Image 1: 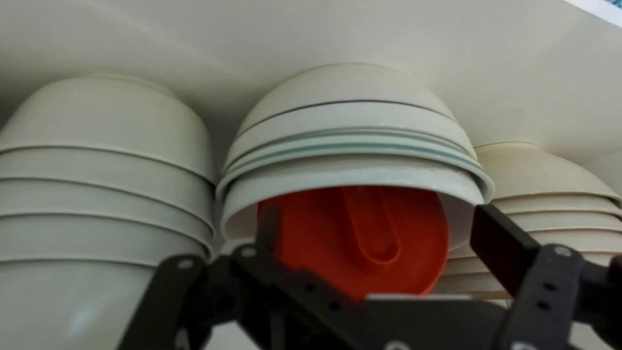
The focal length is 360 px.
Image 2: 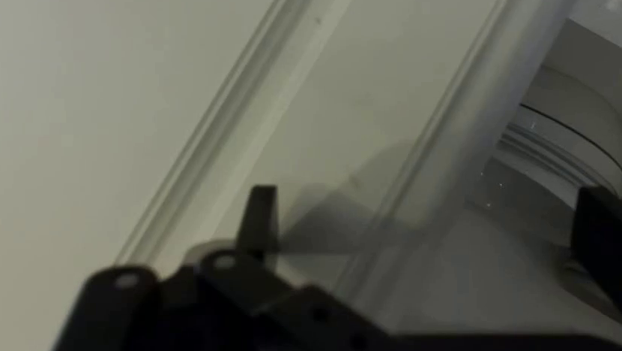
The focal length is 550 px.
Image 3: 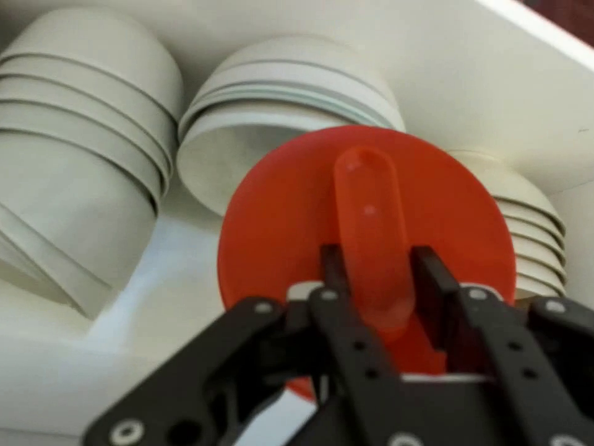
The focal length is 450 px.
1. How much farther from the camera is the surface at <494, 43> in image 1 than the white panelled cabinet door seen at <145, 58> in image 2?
31 millimeters.
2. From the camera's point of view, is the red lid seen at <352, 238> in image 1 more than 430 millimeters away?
No.
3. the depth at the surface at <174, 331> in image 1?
About 82 millimeters.
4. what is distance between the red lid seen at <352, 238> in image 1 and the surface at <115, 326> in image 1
About 123 millimeters.
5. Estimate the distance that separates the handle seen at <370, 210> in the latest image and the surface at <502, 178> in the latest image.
About 284 millimeters.
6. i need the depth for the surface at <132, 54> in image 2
About 186 millimeters.
